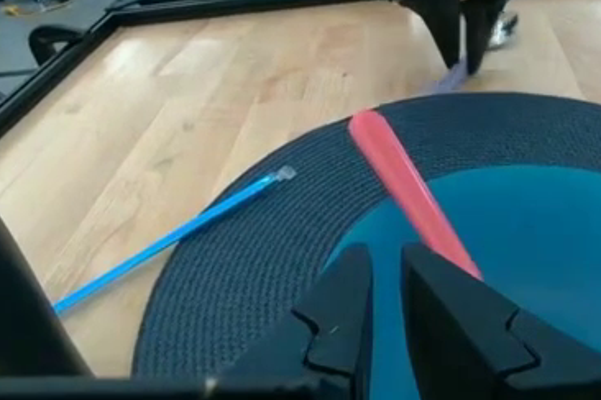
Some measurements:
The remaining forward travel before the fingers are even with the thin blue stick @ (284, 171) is 27 centimetres.
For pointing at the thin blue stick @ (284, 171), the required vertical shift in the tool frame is down.
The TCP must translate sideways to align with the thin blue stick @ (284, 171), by 4 centimetres left.
